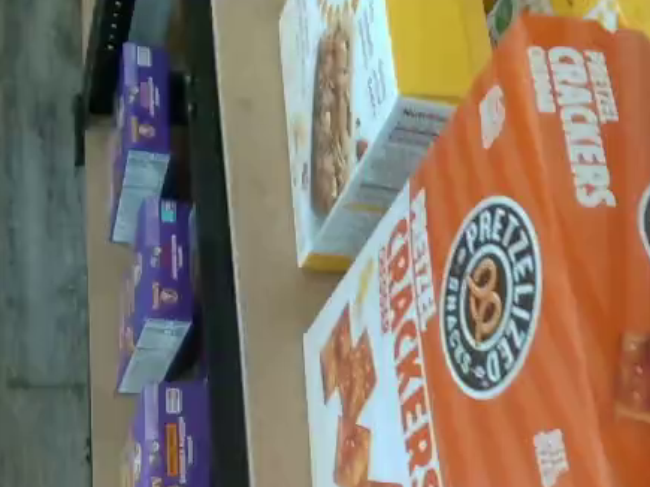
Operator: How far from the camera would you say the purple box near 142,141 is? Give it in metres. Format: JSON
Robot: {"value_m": 0.943}
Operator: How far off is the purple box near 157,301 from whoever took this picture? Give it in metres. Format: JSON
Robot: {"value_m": 0.889}
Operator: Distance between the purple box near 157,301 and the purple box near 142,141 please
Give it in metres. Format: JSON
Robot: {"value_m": 0.181}
